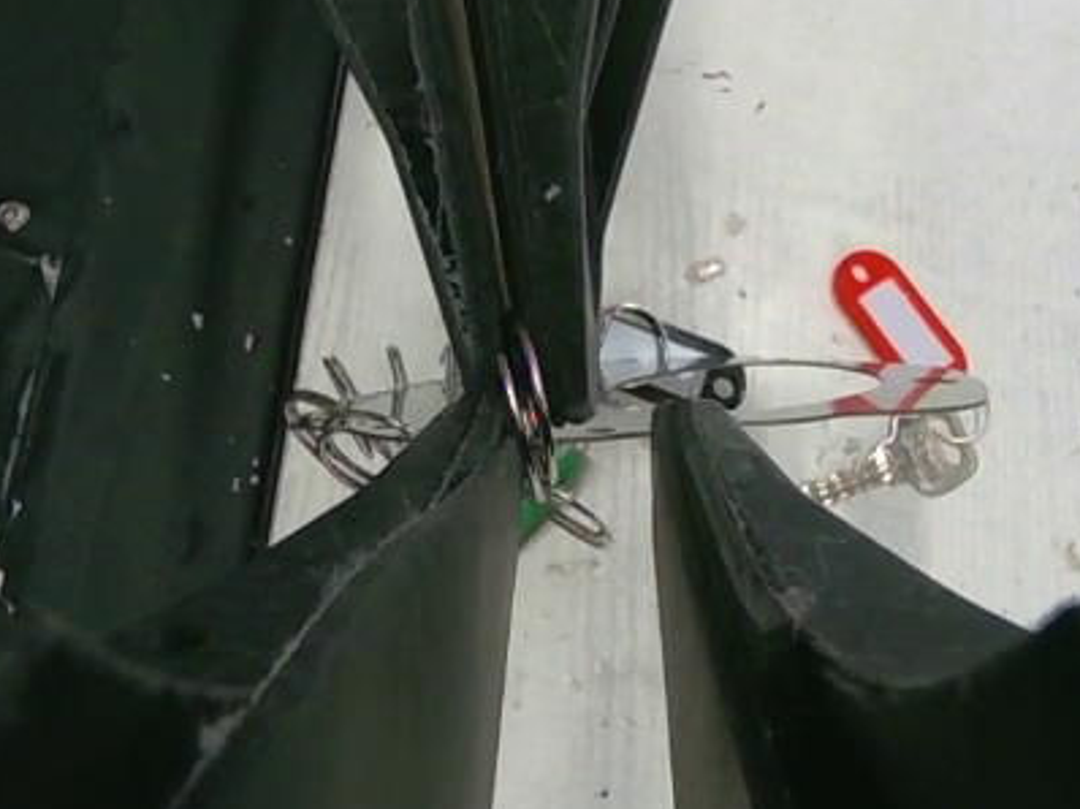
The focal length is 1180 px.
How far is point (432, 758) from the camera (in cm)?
9.3
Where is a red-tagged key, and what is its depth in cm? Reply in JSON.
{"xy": [899, 324], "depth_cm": 33.7}
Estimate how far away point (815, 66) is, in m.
0.363
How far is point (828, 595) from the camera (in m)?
0.083
